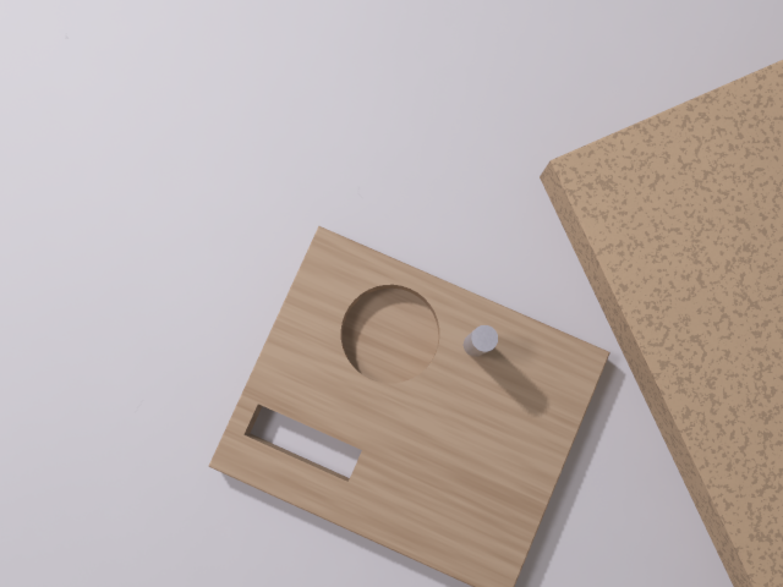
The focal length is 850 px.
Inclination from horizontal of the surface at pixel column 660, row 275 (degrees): 0°
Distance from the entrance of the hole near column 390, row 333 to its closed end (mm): 10 millimeters
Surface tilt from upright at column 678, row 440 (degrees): 1°
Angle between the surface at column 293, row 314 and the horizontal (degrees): 0°
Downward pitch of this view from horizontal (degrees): 83°
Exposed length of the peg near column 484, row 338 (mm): 31 millimeters
